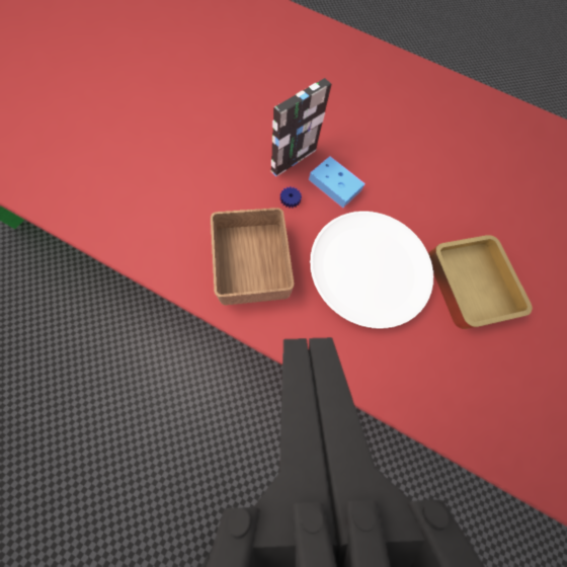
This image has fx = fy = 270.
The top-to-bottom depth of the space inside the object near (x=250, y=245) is 3 centimetres.
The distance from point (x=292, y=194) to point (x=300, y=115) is 9 centimetres.
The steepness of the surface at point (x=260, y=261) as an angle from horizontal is 0 degrees.
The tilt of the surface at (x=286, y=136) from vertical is 0 degrees.
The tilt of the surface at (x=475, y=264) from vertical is 90 degrees.
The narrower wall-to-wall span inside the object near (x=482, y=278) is 8 centimetres.
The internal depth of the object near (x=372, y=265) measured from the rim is 1 centimetre.
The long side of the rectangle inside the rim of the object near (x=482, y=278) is 10 centimetres.
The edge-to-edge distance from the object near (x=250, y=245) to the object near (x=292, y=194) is 3 centimetres.
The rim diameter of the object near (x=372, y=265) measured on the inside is 15 centimetres.
